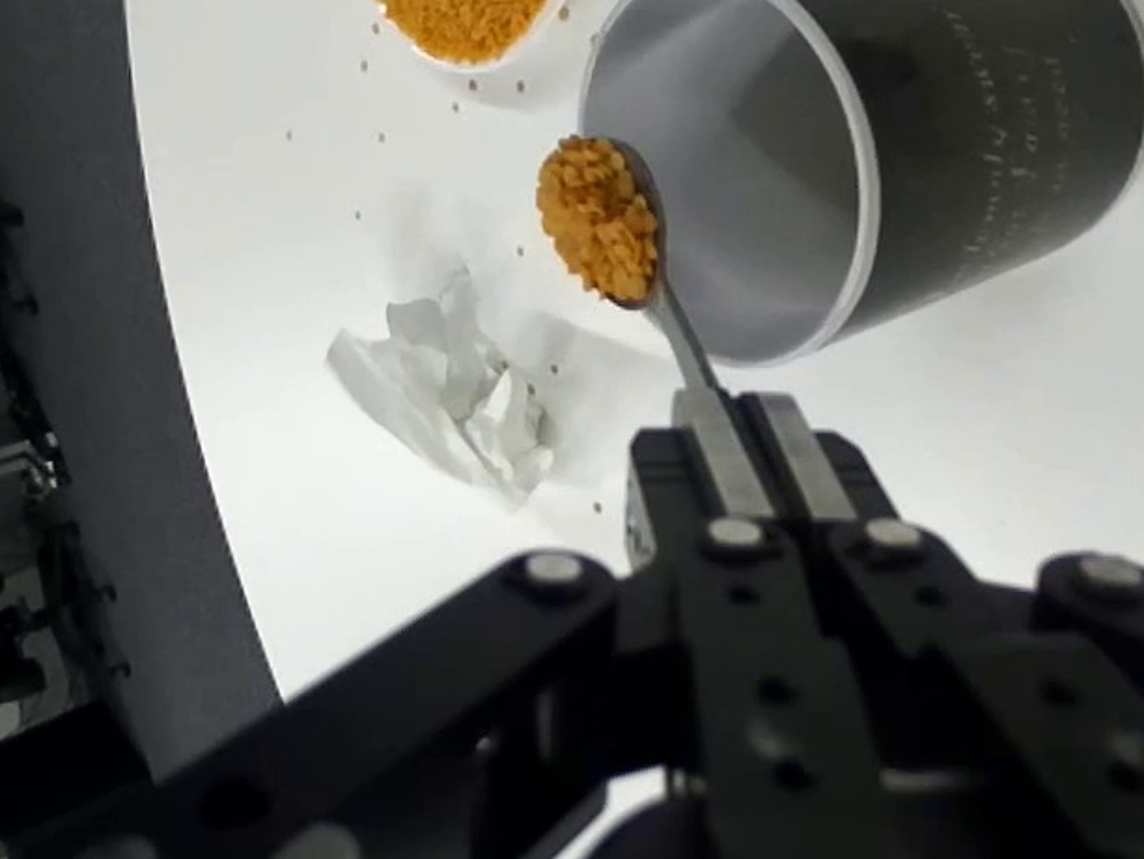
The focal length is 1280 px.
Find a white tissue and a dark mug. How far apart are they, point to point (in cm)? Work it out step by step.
White tissue: at (435, 385), depth ~ 55.4 cm
Dark mug: at (874, 92), depth ~ 24.1 cm
Gap across the image ~ 11.9 cm
Depth gap = 55.4 - 24.1 = 31.3 cm
Total distance = sqrt(gap across the image**2 + depth gap**2) = sqrt(11.9**2 + 31.3**2) = 33.5 cm
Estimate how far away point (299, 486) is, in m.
0.791
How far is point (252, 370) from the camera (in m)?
0.809
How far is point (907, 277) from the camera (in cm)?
25.9
